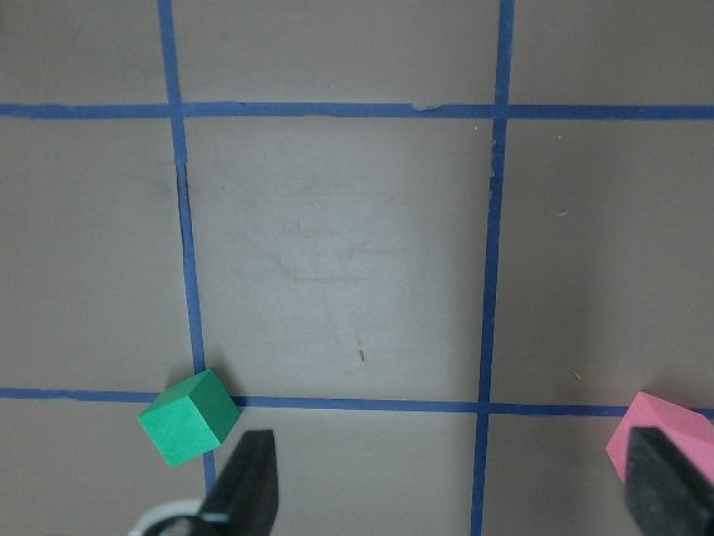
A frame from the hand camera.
I'm about to grab the green cube seen at (188, 416). How wide is it?
(A) 3.7cm
(B) 6.8cm
-> (B)
what's the real distance the green cube seen at (188, 416) to the pink cube seen at (688, 433)
(A) 37.5cm
(B) 9.4cm
(C) 18.7cm
-> (A)
